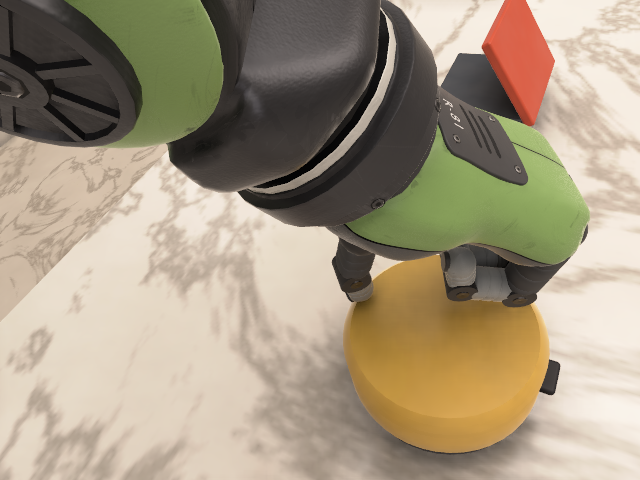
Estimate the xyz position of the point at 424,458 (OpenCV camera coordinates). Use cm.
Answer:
(5.8, 12.0, 25.7)

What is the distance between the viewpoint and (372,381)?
233 millimetres

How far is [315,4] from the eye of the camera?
0.095 meters

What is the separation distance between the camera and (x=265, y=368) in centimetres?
31.2

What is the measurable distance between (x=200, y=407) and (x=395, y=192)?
0.780 feet

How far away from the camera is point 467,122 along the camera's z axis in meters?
0.149

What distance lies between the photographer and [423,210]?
131 mm

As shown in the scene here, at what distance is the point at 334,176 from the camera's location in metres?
0.110

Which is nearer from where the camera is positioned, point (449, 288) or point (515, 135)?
point (515, 135)

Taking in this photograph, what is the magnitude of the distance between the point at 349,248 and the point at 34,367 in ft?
0.921

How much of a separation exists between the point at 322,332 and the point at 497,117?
0.194 metres

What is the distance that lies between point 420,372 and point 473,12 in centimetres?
51.0

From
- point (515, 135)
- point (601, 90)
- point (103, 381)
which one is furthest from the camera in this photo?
point (601, 90)

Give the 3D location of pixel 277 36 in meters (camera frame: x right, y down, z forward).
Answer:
(-0.008, -0.039, 0.089)

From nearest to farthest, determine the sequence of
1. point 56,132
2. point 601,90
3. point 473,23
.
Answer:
point 56,132, point 601,90, point 473,23

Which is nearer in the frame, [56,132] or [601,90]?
[56,132]

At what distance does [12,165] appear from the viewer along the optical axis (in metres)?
2.070

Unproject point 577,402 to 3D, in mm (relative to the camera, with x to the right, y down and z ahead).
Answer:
(144, 91, 260)

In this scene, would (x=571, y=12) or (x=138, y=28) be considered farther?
(x=571, y=12)

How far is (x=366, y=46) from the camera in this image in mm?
97

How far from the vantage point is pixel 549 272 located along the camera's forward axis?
0.192 metres

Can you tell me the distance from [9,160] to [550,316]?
7.922 feet

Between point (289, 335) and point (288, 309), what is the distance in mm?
22
